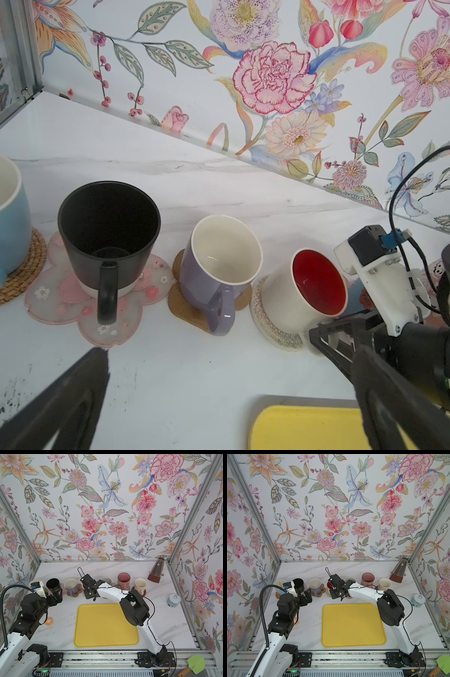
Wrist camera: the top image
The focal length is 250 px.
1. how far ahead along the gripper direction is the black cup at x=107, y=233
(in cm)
Roughly 20.4 centimeters.
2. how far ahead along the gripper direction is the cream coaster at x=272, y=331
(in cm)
Roughly 17.8 centimeters.
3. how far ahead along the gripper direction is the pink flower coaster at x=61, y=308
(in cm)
Roughly 14.2 centimeters.
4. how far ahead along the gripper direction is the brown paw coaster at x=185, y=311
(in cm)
Roughly 17.2 centimeters.
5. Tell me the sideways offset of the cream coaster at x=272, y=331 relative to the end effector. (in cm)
Best guess: 5.9 centimeters to the right.
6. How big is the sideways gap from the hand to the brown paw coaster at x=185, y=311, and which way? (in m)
For the brown paw coaster at x=185, y=311: 0.053 meters to the left.
